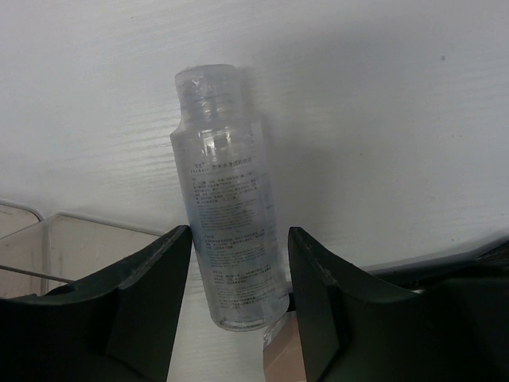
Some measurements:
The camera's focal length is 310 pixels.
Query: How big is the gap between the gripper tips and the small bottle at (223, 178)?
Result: 4.9cm
